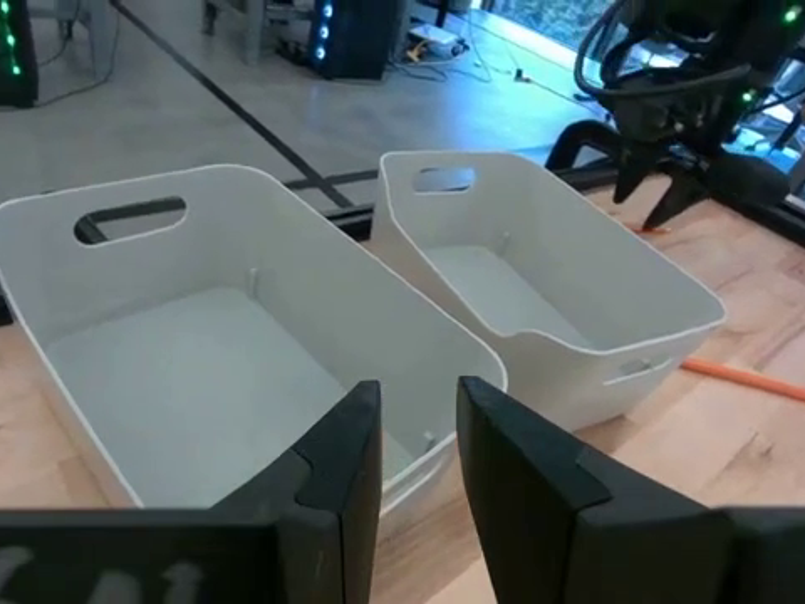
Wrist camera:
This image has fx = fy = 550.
### How should I move, left or right, to get my gripper in line with the white bin at x=589, y=312?
right

### Is the gripper going to be short of the white bin at x=589, y=312 even after moving 5.1 inches in the direction it points?
yes

